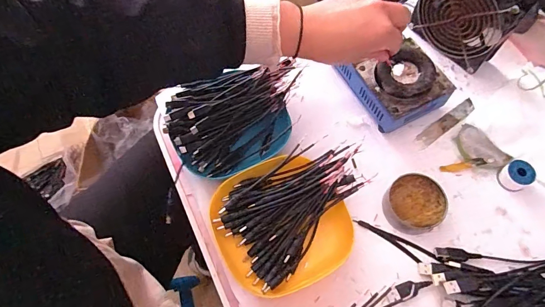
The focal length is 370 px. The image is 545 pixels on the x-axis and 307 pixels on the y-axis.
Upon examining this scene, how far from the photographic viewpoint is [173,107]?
1.459 ft

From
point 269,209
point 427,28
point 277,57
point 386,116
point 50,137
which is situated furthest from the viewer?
point 50,137

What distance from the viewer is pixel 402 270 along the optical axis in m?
0.394

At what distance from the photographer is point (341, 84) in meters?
0.484

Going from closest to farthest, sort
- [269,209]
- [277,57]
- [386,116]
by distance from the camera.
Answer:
[277,57], [269,209], [386,116]

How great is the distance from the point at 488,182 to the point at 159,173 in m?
0.431

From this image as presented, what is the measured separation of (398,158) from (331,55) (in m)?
0.165

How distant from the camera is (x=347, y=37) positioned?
1.167 ft

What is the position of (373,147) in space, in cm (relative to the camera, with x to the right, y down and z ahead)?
(12.7, -0.8, 46.2)

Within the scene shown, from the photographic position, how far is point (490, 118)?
17.94 inches

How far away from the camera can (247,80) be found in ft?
1.492

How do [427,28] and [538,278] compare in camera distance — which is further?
[427,28]

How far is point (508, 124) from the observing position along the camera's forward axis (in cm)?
44.9

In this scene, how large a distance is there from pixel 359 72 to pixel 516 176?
21.7cm

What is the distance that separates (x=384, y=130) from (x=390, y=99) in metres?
0.040

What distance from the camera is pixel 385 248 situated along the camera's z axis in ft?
1.337

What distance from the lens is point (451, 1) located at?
1.515ft

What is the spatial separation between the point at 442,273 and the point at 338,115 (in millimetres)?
219

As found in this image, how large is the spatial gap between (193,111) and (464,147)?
1.111ft

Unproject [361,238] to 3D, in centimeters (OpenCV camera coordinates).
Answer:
(10.0, 9.6, 41.2)

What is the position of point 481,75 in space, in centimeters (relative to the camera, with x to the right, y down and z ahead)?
(28.6, -10.6, 50.2)

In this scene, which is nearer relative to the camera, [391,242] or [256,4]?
[256,4]

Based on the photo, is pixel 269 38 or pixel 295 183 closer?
pixel 269 38
